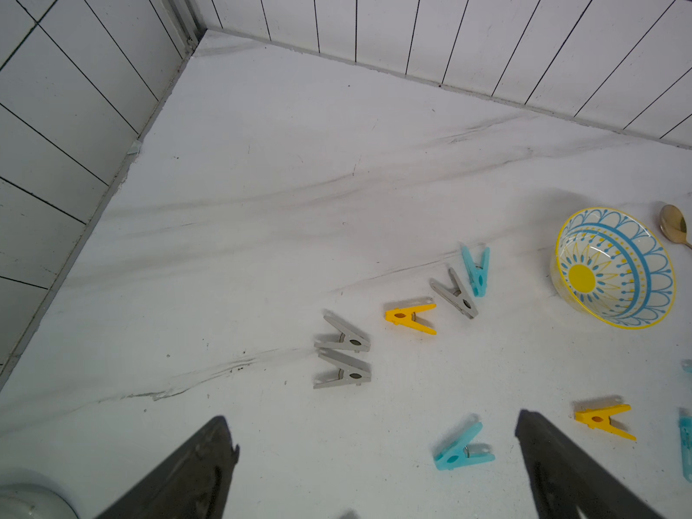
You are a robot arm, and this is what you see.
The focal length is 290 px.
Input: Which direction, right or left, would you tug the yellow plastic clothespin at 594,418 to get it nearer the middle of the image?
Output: left
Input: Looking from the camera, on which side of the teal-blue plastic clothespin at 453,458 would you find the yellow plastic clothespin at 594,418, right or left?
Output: right
